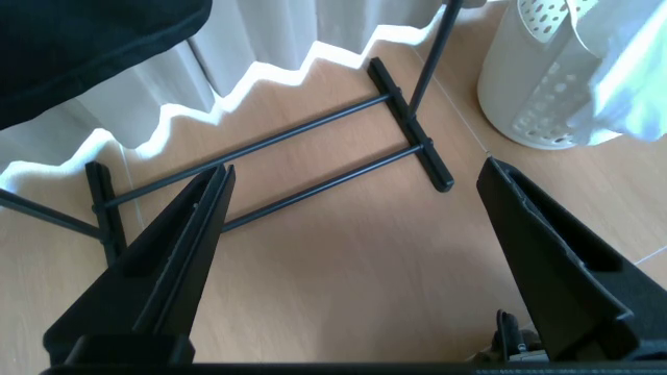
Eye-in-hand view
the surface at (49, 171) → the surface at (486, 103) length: 110.7 cm
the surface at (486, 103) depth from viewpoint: 86.5 cm
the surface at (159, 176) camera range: 84.1 cm
